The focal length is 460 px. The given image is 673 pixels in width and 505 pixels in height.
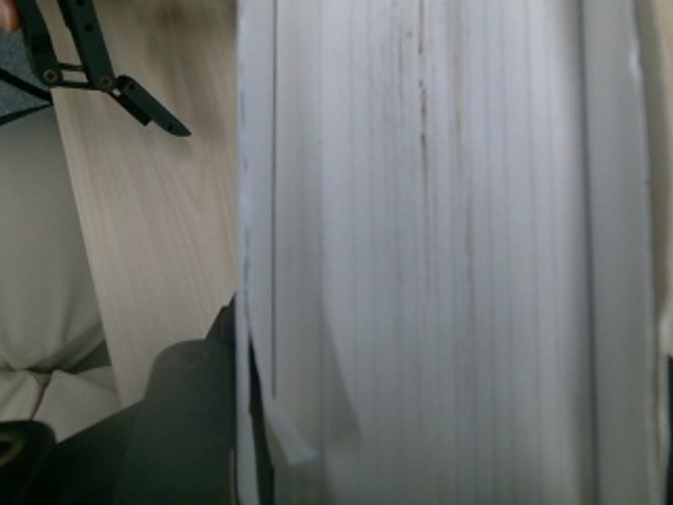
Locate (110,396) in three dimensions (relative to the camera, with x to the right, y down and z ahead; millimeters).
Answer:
(-189, 120, 382)

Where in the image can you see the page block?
[444,253]

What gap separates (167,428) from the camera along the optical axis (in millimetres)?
61

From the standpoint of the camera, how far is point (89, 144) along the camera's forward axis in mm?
271

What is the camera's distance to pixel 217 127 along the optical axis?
0.268 metres

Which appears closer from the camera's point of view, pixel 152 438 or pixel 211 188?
pixel 152 438

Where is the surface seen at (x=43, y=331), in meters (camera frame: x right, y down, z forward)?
(-0.236, 0.063, 0.368)

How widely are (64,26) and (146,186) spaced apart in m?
0.113

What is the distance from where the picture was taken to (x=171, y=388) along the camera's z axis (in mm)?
68

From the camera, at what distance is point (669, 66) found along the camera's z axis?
25.5cm

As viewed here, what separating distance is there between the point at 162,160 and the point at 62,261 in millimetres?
159

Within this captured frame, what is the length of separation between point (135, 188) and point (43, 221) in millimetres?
141

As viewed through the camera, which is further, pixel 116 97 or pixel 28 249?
pixel 28 249

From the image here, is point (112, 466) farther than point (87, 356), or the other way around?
point (87, 356)

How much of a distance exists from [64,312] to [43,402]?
0.073 m

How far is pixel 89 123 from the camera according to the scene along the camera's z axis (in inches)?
10.72

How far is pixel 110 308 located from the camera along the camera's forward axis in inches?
10.25

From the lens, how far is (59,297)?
0.365 meters
